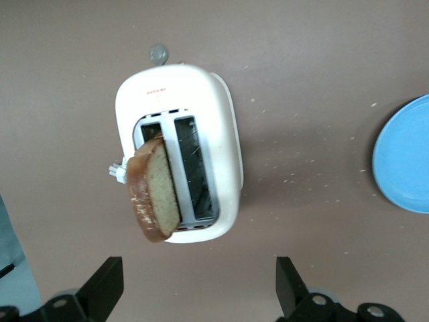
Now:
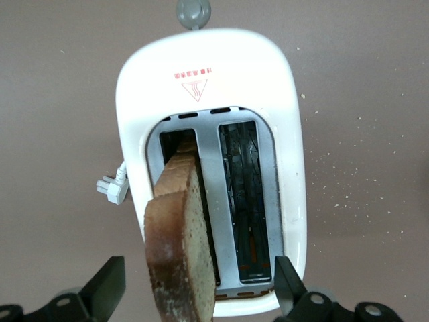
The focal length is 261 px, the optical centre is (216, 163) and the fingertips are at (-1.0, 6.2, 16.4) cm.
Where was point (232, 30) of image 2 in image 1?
[178, 65]
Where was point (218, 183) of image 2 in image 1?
[175, 154]
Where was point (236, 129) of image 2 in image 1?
[185, 123]
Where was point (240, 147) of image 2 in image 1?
[189, 133]
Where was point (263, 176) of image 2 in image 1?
[201, 149]
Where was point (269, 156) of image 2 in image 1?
[203, 137]
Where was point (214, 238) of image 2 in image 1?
[177, 190]
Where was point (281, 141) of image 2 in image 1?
[208, 127]
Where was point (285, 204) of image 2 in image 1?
[214, 166]
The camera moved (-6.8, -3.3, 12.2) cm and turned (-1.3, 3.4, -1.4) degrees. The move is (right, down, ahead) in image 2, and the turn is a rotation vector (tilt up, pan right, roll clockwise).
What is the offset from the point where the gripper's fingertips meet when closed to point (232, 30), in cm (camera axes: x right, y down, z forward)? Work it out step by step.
Same point in image 1: (178, 65)
Lens distortion: small
Without the rotation = (178, 65) rotated by (1.3, -3.4, 1.4) degrees = (164, 56)
Disparity in x = 164 - 232 = -68 px
Pixels from centre = 164 - 216 = -52 px
Depth = (focal length * move right - pixels from centre * move ahead) / disparity = (261 * (-6.8) - (-52) * 12.2) / (-68) = (-1774.8 - (-634.4)) / (-68) = -1140.4 / (-68) = 16.8 cm
Right of the camera ≈ 1.1 cm
Down from the camera ≈ -8.7 cm
From the fingertips = (right, down, depth) - fingertips = (1.1, -8.7, 16.8) - (-1.0, 6.2, 16.4) = (2.1, -14.9, 0.4) cm
Would the fingertips close on that exact spot? no
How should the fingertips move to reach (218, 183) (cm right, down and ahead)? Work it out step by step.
Same point in image 1: (175, 154)
Lens distortion: small
Without the rotation = (175, 154) rotated by (1.3, -3.4, 1.4) degrees = (159, 147)
Disparity in x = 159 - 218 = -59 px
Pixels from centre = 159 - 216 = -57 px
Depth = (focal length * move right - pixels from centre * move ahead) / disparity = (261 * (-6.8) - (-57) * 12.2) / (-59) = (-1774.8 - (-695.4)) / (-59) = -1079.4 / (-59) = 18.3 cm
Right of the camera = (x - centre x) * depth / focal length = (218 - 216) * 18.3 / 261 = 0.1 cm
Down from the camera = (y - centre y) * depth / focal length = (183 - 163) * 18.3 / 261 = 1.4 cm
From the fingertips = (right, down, depth) - fingertips = (0.1, 1.4, 18.3) - (-1.0, 6.2, 16.4) = (1.1, -4.8, 1.9) cm
Would the fingertips close on that exact spot? no
